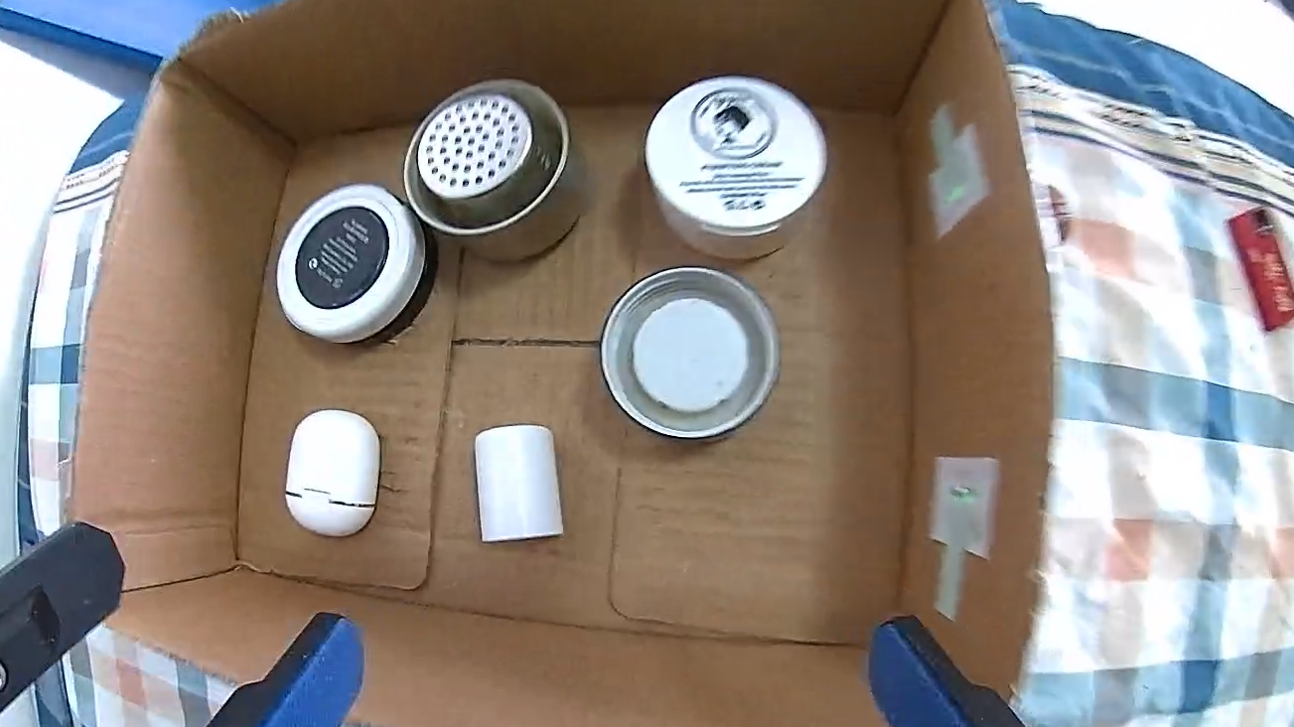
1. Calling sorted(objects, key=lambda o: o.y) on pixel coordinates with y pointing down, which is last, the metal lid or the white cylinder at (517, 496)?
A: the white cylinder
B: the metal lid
A: the white cylinder
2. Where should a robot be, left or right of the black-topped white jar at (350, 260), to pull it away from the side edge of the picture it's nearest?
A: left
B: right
B: right
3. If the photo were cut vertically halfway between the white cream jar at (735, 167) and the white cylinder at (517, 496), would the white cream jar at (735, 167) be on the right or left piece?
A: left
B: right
B: right
